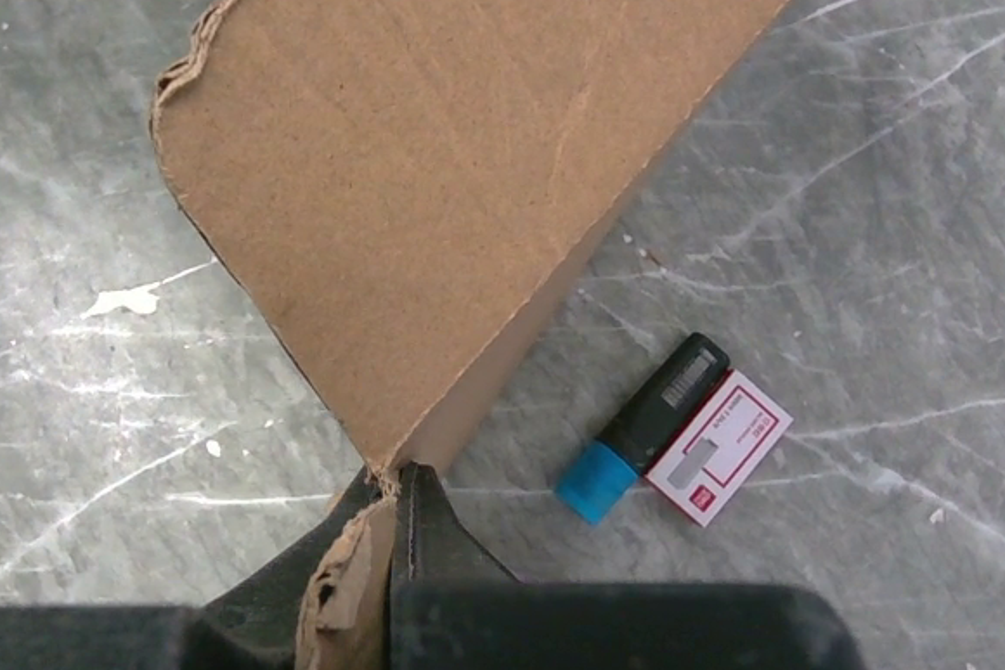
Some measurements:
Q1. Could you tell me whether the box @ [700, 471] would fit into a gap 0.015 metres wide? Answer yes or no.
A1. no

Q2. What's the actual width across the blue-capped marker @ [645, 428]? (Unit: metres)
A2. 0.028 metres

Q3. What's the range from the camera to the blue-capped marker @ [645, 428]? (Unit: metres)
A3. 0.355 metres

Q4. Along its longest axis, how long is the blue-capped marker @ [645, 428]? (Unit: metres)
A4. 0.104 metres

Q5. How far is the box @ [700, 471] from me, looking through this camera? (Unit: metres)
A5. 0.355 metres

